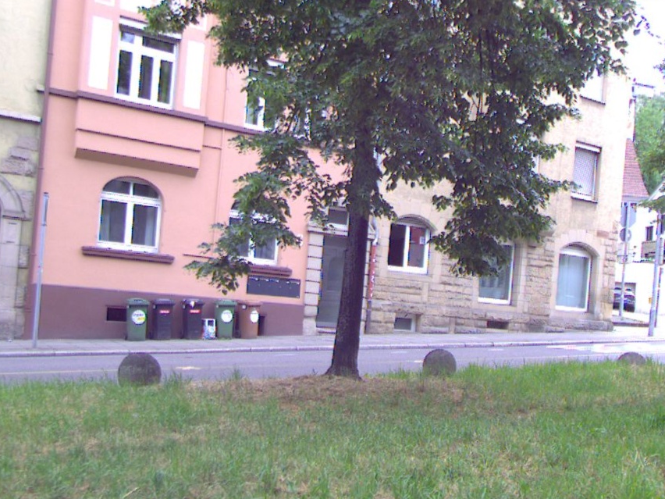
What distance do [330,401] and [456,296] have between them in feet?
54.4

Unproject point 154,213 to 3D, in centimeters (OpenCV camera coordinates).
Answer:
(-430, -82, 1852)

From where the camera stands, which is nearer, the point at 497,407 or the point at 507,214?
the point at 497,407

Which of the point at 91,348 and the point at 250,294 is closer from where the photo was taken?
the point at 91,348

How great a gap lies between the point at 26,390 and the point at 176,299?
37.5 feet

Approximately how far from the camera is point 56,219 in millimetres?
17175

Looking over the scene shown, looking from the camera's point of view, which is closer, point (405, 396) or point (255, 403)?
point (255, 403)

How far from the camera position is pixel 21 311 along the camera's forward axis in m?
16.6

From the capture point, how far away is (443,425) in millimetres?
6099

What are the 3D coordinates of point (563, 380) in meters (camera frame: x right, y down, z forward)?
(2.74, 1.51, 9.10)

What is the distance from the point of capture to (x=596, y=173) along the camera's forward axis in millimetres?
26146

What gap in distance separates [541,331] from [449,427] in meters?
16.9

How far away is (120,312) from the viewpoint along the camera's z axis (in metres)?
18.2

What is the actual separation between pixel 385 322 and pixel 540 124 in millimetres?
13066

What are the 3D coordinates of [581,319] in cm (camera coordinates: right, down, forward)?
(832, 227, 2566)

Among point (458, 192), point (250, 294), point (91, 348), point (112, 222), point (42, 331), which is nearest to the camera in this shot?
point (458, 192)

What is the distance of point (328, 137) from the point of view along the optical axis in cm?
723

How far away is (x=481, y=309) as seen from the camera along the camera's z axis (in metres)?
23.5

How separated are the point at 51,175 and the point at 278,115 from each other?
1103 centimetres

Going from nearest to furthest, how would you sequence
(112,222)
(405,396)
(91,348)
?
1. (405,396)
2. (91,348)
3. (112,222)

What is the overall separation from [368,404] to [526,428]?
59.4 inches

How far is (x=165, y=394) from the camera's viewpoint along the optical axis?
686 cm

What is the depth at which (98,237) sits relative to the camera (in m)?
17.8
